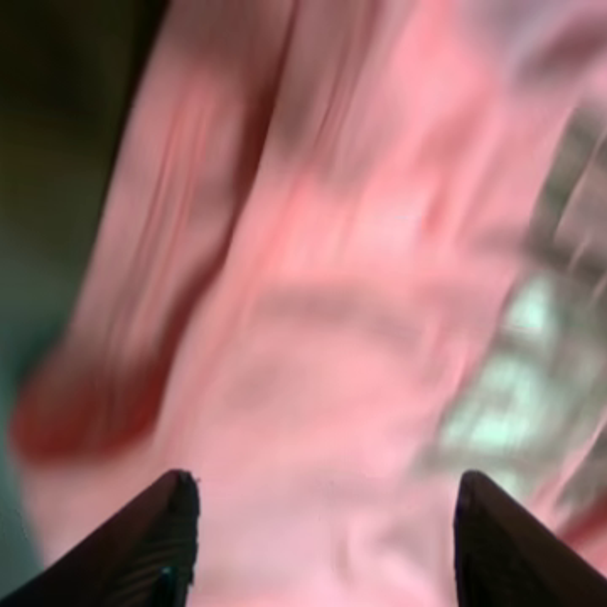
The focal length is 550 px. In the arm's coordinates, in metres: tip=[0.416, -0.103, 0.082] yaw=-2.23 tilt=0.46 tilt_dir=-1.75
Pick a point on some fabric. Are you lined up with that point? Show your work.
Fabric: pixel (408, 166)
Spot straight below the gripper: (201, 345)
Gap right in the picture: about 0.072 m
Gap up in the picture: about 0.056 m
Picture right, in the arm's axes = (cos(yaw), sin(yaw)) = (cos(-2.23), sin(-2.23)) = (-0.612, -0.790)
Picture up, in the arm's axes = (-sin(yaw), cos(yaw)) = (0.790, -0.612)
Move = gap right * picture right + gap up * picture up = 0.072 * (-0.612, -0.790) + 0.056 * (0.790, -0.612) = (0.000, -0.091) m
New position = tip + move = (0.416, -0.103) + (0.000, -0.091) = (0.416, -0.194) m
Distance to move = sqrt(0.000^2 + (-0.091)^2) = 0.091 m
Lined up (within 0.02 m)? 0.091 >= 0.02, so no
